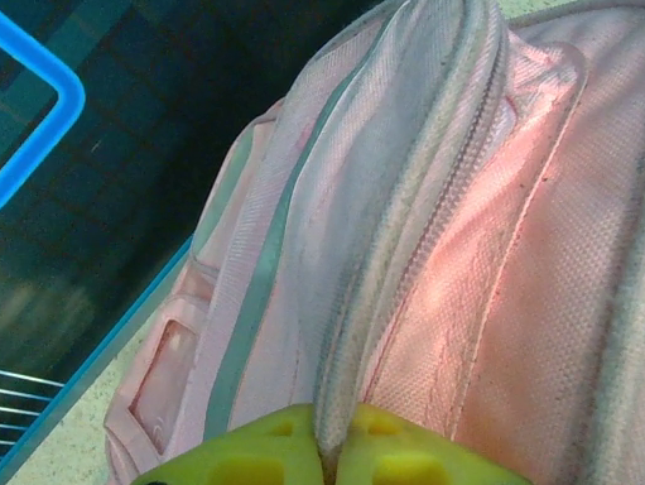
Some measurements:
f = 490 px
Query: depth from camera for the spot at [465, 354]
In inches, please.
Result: Approximately 4 in.
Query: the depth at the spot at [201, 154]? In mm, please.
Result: Approximately 441 mm.
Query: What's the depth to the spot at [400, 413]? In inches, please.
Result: Approximately 4 in.
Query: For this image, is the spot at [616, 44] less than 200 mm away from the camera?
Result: Yes.
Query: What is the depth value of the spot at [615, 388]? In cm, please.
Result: Approximately 8 cm.
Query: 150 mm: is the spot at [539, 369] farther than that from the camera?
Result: No.
